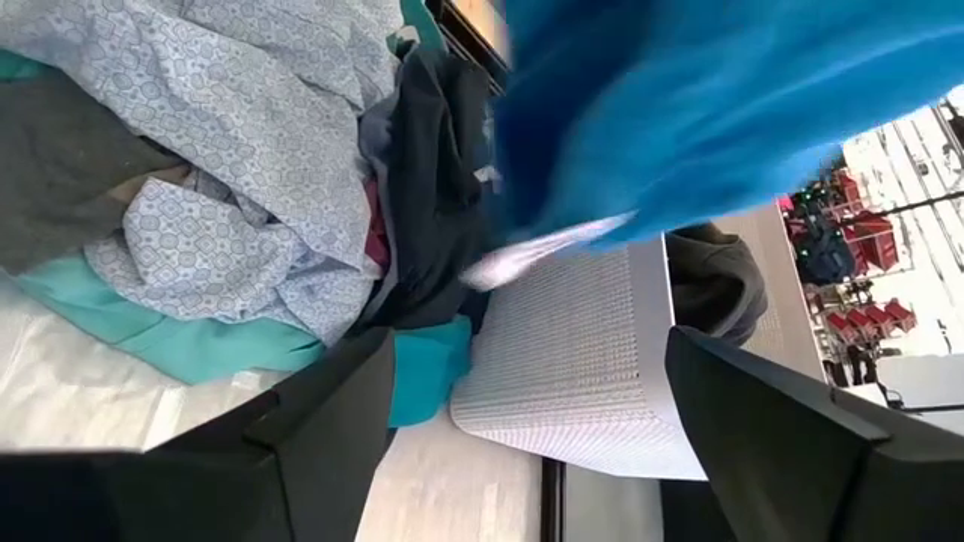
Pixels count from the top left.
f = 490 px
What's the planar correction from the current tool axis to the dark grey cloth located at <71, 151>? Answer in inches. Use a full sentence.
To line the gripper up with the dark grey cloth located at <71, 151> in its own frame, it should move 7.3 in left and 1.3 in up.
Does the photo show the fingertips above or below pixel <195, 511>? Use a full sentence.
The fingertips appear above pixel <195, 511> in the photo.
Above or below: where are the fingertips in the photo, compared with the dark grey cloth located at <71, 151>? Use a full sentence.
In the photo, the fingertips are below the dark grey cloth located at <71, 151>.
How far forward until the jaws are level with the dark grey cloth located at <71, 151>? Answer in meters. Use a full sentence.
The approach depth from the fingertips to the dark grey cloth located at <71, 151> is about 0.110 m.
